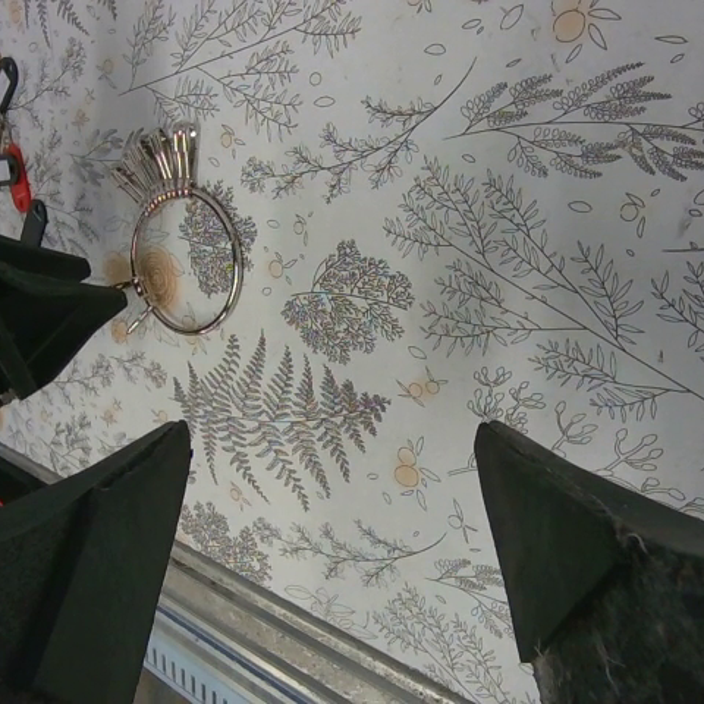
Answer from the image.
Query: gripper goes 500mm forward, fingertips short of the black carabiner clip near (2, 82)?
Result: no
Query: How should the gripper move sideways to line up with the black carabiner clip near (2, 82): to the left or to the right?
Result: left
